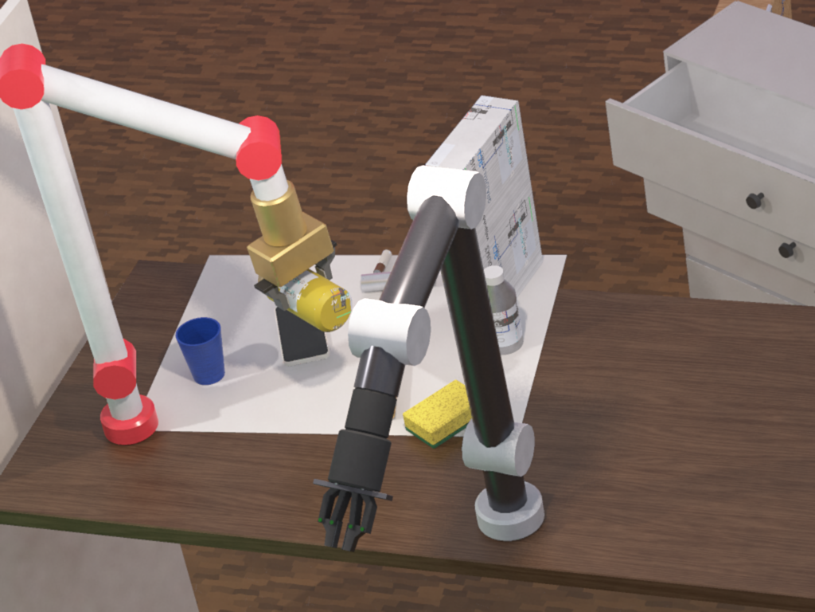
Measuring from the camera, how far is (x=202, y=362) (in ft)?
11.992

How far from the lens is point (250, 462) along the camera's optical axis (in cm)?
353.3

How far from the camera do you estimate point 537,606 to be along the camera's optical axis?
4528mm

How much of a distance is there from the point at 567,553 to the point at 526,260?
1.972ft

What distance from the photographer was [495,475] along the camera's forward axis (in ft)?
10.750

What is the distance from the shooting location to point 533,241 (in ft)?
12.329

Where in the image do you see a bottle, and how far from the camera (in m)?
(504, 311), 3.591 m

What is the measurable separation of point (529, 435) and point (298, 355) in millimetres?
537

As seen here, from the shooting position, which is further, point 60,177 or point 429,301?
point 429,301

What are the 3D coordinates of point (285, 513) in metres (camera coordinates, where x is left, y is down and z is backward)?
(0.165, 0.280, -3.436)

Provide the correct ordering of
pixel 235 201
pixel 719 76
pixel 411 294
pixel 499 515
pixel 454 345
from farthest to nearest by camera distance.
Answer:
pixel 235 201 → pixel 719 76 → pixel 454 345 → pixel 499 515 → pixel 411 294

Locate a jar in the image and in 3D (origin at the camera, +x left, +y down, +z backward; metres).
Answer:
[317,300], at (0.121, -0.007, -3.452)

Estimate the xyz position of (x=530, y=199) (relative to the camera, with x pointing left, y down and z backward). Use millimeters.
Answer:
(-180, -155, -3723)

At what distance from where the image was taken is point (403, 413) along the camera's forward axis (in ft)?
11.548

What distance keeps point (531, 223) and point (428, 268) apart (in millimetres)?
824

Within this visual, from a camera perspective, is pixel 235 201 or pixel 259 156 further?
pixel 235 201

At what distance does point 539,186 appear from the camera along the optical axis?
5.578 meters

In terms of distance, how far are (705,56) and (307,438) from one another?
1322 mm

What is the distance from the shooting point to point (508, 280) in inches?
145.73
